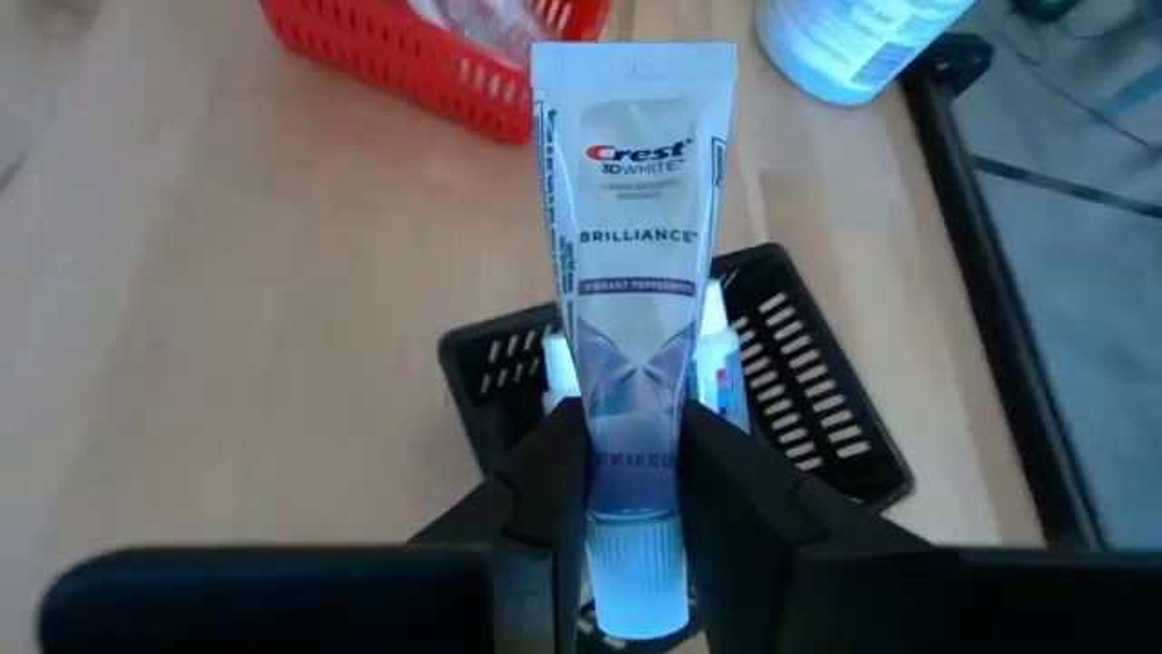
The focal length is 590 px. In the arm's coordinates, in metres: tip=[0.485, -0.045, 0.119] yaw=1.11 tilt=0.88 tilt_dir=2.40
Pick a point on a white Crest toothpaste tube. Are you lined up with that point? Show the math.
White Crest toothpaste tube: at (636, 218)
Spot straight below the gripper: (635, 423)
Gap right in the image: about -0.013 m
Gap up in the image: about 0.019 m
Image right, in the arm's axes = (cos(yaw), sin(yaw)) = (cos(1.11), sin(1.11)) = (0.445, 0.896)
Image up, in the arm's axes = (-sin(yaw), cos(yaw)) = (-0.896, 0.445)
Move = gap right * image right + gap up * image up = -0.013 * (0.445, 0.896) + 0.019 * (-0.896, 0.445) = (-0.023, -0.003) m
Goal = tip + move = (0.485, -0.045) + (-0.023, -0.003) = (0.462, -0.048) m
Distance to move = sqrt((-0.023)^2 + (-0.003)^2) = 0.023 m
Lined up (within 0.02 m)? 0.023 >= 0.02, so no
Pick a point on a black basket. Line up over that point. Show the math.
Black basket: at (799, 389)
Spot straight below the gripper: (635, 423)
Gap right in the image: about 0.123 m
Gap up in the image: about 0.058 m
Image right, in the arm's axes = (cos(yaw), sin(yaw)) = (cos(1.11), sin(1.11)) = (0.445, 0.896)
Image up, in the arm's axes = (-sin(yaw), cos(yaw)) = (-0.896, 0.445)
Move = gap right * image right + gap up * image up = 0.123 * (0.445, 0.896) + 0.058 * (-0.896, 0.445) = (0.003, 0.136) m
Goal = tip + move = (0.485, -0.045) + (0.003, 0.136) = (0.488, 0.091) m
Distance to move = sqrt(0.003^2 + 0.136^2) = 0.136 m
Lined up before moving (within 0.02 m)? 0.136 >= 0.02, so no
